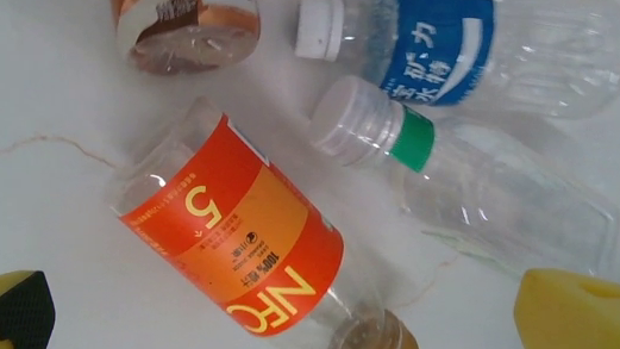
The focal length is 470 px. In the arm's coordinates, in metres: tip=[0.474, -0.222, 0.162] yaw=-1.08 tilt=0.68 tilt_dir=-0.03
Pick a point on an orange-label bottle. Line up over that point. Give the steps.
Orange-label bottle: pixel (230, 222)
Going straight down, the gripper lands at: (201, 246)
Error right in the picture ≈ 0.010 m
Error up in the picture ≈ 0.008 m
Picture right, in the arm's axes = (cos(yaw), sin(yaw)) = (cos(-1.08), sin(-1.08)) = (0.471, -0.882)
Picture up, in the arm's axes = (-sin(yaw), cos(yaw)) = (0.882, 0.471)
Move = error right × picture right + error up × picture up = 0.010 × (0.471, -0.882) + 0.008 × (0.882, 0.471) = (0.012, -0.005) m
New position = tip + move = (0.474, -0.222) + (0.012, -0.005) = (0.486, -0.227) m
Distance to move = √(0.012² + (-0.005)²) = 0.013 m
Lined up before the move (within 0.02 m)? 0.013 < 0.02, so yes
